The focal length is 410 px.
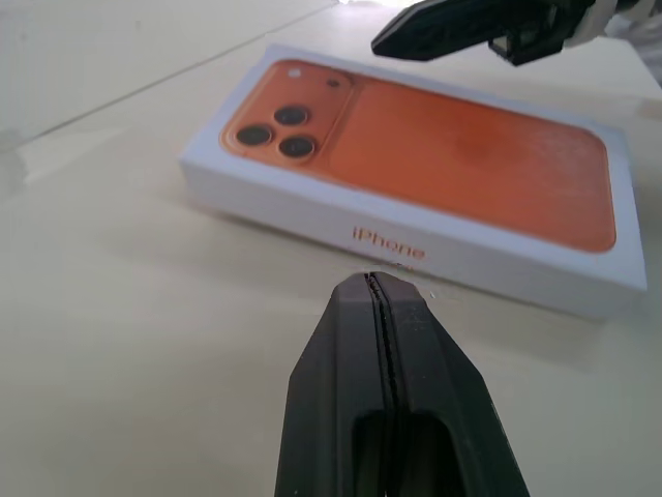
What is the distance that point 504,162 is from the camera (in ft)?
0.578

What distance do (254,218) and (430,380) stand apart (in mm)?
129

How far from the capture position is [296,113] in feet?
0.611

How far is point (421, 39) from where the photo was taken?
0.209m

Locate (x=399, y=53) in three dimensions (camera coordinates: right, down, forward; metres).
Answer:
(0.037, -0.106, 0.218)

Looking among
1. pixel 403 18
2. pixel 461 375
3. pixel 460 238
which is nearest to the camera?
pixel 461 375

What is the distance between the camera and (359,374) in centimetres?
6.1

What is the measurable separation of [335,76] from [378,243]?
9.7 centimetres

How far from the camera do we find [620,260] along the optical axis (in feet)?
0.490

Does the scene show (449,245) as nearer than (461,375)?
No

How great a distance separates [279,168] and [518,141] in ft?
0.360

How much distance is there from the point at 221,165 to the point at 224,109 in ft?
0.126

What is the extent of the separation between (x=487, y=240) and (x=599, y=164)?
0.264ft

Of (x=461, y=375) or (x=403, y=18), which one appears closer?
(x=461, y=375)

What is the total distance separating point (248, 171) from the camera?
162 mm

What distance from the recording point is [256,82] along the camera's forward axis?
201mm

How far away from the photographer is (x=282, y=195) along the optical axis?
16.0 cm

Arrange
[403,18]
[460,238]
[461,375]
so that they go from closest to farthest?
[461,375] → [460,238] → [403,18]

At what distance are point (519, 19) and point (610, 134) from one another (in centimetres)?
7.2

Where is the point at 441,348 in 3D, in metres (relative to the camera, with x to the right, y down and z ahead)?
(0.018, 0.016, 0.067)

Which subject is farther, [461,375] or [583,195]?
[583,195]

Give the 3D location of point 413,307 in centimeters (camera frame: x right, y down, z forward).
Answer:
(1.5, 1.0, 7.5)

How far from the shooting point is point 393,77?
0.206 metres
